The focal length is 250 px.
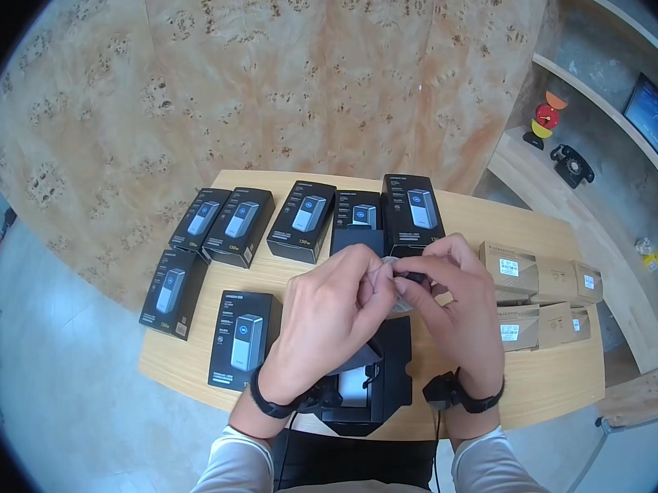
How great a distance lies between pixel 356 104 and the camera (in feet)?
3.589

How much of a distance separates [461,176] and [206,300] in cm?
137.6

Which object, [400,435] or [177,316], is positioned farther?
[177,316]

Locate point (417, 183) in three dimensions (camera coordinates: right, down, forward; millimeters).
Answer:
(181, -132, 492)

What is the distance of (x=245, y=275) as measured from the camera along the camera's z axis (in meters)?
0.521

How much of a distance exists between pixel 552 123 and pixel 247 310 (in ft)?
4.504

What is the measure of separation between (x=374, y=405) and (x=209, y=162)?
0.990 m

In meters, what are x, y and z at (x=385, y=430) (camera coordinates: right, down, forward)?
(0.082, 0.284, 0.308)

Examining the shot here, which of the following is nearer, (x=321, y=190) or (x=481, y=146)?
(x=321, y=190)

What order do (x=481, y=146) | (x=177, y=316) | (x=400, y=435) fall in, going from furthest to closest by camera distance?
1. (x=481, y=146)
2. (x=177, y=316)
3. (x=400, y=435)

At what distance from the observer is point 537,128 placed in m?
0.774

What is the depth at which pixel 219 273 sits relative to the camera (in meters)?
0.533

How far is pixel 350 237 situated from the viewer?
498 millimetres

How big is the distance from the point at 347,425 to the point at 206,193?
594 mm

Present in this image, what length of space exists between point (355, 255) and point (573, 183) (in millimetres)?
1190

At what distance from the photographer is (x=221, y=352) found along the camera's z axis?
0.382 metres

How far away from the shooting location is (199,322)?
46.3cm

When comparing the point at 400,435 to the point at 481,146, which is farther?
the point at 481,146

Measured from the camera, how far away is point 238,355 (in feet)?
1.235

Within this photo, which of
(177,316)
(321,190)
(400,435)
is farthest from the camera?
(321,190)

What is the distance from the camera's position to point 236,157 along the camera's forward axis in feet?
3.185

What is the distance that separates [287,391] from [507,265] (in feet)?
1.438

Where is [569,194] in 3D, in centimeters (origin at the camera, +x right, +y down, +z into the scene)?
(107.9, -24.5, 73.3)
